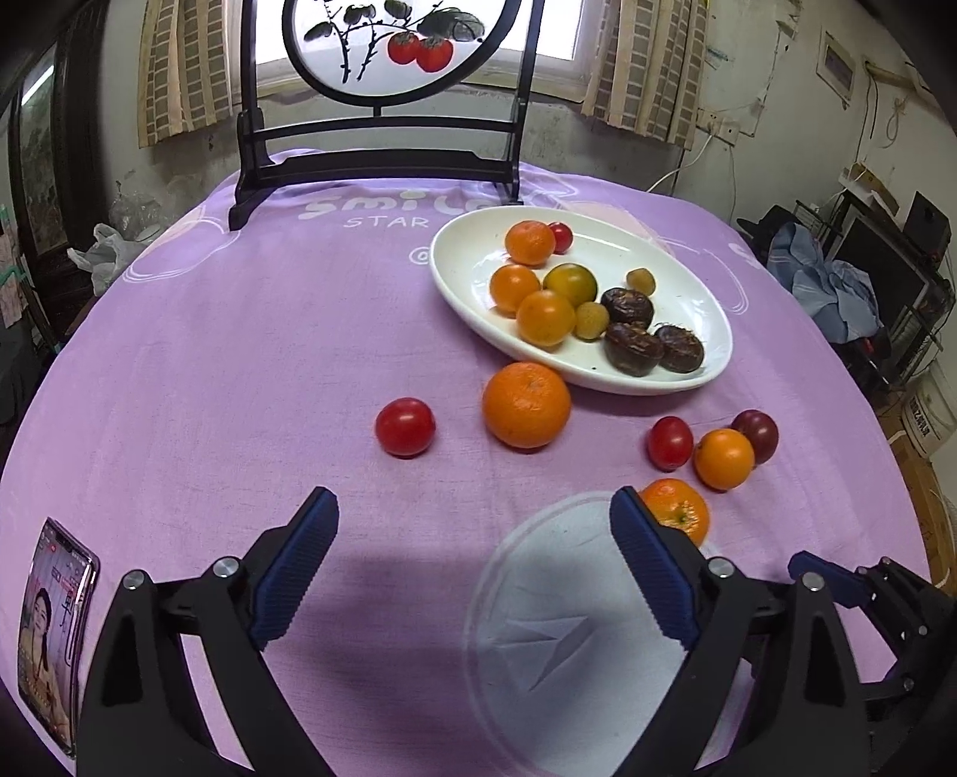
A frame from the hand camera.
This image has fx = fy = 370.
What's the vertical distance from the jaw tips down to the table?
4.4 cm
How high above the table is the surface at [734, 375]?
0.0 cm
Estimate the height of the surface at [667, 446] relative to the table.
1.8 cm
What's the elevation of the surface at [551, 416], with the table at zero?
2.8 cm
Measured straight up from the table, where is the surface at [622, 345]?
2.6 cm
